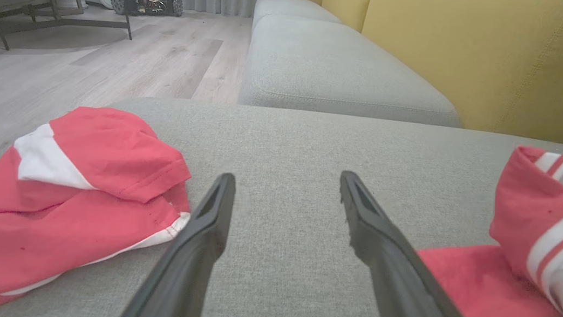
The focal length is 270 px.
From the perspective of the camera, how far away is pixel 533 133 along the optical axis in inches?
24.27

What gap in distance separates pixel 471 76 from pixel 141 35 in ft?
7.36

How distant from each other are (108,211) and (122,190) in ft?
0.06

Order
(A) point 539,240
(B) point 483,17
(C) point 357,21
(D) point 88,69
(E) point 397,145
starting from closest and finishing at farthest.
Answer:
(A) point 539,240
(E) point 397,145
(B) point 483,17
(D) point 88,69
(C) point 357,21

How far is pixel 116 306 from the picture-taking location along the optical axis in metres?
0.17

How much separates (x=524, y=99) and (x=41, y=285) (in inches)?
33.42

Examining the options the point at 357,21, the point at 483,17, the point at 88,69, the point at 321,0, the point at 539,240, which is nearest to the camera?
the point at 539,240

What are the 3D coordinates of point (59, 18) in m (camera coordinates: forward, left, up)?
(2.070, 1.785, 1.121)

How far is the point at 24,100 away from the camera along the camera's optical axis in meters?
1.07

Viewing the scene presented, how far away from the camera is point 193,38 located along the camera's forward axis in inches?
85.63

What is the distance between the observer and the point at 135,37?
1992 millimetres

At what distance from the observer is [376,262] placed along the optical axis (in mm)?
76

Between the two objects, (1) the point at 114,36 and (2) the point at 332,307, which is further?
(1) the point at 114,36

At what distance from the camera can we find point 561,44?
507 millimetres

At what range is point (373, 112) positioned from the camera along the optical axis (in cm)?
61.8

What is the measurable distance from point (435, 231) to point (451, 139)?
229mm

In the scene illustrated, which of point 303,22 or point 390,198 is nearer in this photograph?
point 390,198

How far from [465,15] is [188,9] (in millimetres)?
3419

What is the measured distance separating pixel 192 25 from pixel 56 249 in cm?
285.8

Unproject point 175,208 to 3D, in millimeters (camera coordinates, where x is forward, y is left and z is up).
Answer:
(223, 88, -41)

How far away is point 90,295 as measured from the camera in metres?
0.17

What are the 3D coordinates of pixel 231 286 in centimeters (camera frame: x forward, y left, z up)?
(18.8, 3.5, -9.1)

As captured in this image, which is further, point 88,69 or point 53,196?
point 88,69
